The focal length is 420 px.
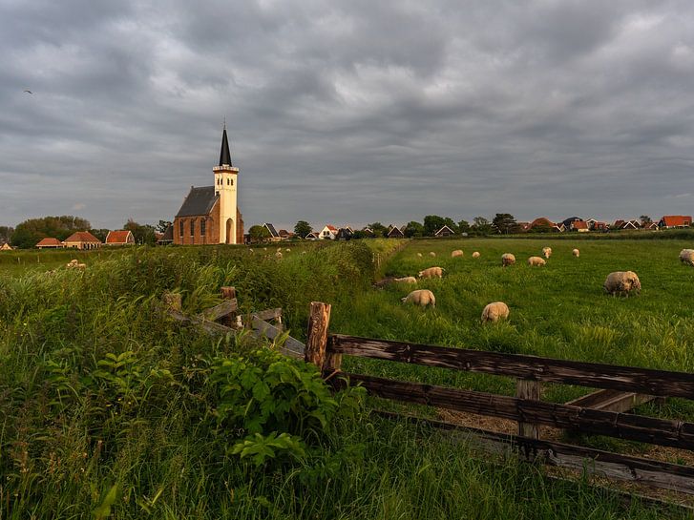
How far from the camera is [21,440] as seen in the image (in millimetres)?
3185

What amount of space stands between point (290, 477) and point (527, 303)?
1198cm

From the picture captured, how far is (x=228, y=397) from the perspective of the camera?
4.04 metres

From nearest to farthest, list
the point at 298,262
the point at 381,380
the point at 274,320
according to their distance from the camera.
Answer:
the point at 381,380 < the point at 274,320 < the point at 298,262

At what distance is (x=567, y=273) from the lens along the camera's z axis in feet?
69.5

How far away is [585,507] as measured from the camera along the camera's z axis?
368cm

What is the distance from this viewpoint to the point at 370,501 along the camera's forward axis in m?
3.41

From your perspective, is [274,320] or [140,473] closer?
[140,473]

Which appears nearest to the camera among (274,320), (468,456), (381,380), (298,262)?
(468,456)

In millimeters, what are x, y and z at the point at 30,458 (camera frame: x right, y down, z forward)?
(-2310, 1451, 3162)

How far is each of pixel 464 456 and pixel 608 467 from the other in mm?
1275

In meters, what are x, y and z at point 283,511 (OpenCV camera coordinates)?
(-0.49, 1.92, 3.25)

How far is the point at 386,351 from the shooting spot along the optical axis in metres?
4.61

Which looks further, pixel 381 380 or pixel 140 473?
pixel 381 380

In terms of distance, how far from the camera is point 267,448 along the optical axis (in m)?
3.29

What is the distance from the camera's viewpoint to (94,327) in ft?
16.8

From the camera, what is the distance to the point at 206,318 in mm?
6080

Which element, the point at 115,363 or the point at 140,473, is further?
the point at 115,363

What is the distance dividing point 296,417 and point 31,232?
97.3 m

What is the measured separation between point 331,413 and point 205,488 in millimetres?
1220

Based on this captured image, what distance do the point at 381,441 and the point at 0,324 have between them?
553cm

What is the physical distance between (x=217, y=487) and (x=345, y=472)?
108 centimetres

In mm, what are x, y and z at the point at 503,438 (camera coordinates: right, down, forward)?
(1568, 1788, 4203)
